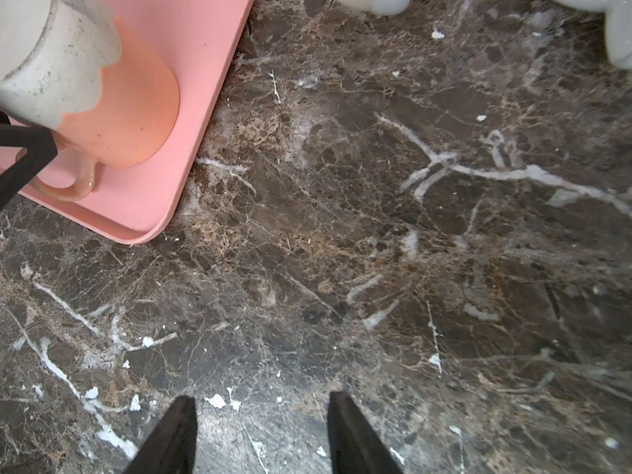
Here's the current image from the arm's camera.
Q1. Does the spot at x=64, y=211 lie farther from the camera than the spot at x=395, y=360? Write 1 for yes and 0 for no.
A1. 1

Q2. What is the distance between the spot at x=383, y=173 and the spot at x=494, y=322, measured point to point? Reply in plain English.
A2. About 9.3 cm apart.

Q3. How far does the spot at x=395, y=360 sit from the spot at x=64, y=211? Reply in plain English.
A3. Approximately 25.7 cm.

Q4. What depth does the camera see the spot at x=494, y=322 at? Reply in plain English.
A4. I'd say 18.0 cm.

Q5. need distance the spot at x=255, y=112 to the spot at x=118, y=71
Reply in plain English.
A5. About 8.9 cm, straight-line.

